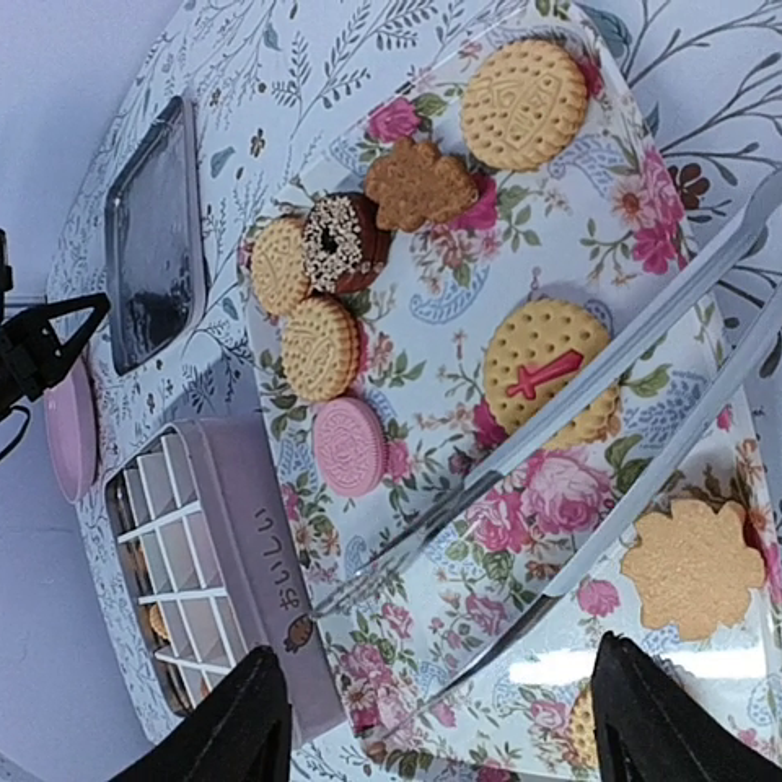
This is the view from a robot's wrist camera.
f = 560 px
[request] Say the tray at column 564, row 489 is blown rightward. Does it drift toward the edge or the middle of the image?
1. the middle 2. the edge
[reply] 2.
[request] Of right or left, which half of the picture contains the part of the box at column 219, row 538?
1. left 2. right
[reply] 1.
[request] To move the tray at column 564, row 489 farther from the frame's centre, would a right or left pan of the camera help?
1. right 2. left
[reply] 2.
